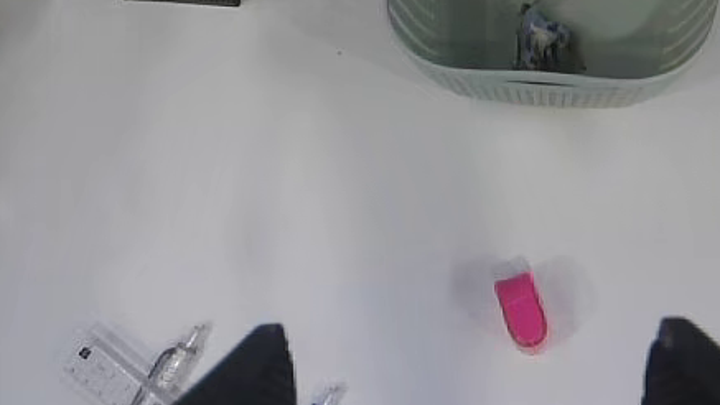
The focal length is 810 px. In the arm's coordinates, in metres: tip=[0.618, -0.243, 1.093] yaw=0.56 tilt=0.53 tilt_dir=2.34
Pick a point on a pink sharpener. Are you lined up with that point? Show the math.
Pink sharpener: at (518, 292)
Spot straight below the gripper: (522, 277)
Error right in the image ~ -0.002 m
Error up in the image ~ -0.007 m
Image right, in the arm's axes = (cos(yaw), sin(yaw)) = (cos(0.56), sin(0.56)) = (0.847, 0.531)
Image up, in the arm's axes = (-sin(yaw), cos(yaw)) = (-0.531, 0.847)
Move = error right * image right + error up * image up = -0.002 * (0.847, 0.531) + (-0.007) * (-0.531, 0.847) = (0.002, -0.007) m
Goal = tip + move = (0.618, -0.243) + (0.002, -0.007) = (0.620, -0.250) m
Length of the move = sqrt(0.002**2 + (-0.007)**2) = 0.007 m
Lined up (within 0.02 m)? 0.007 < 0.02, so yes
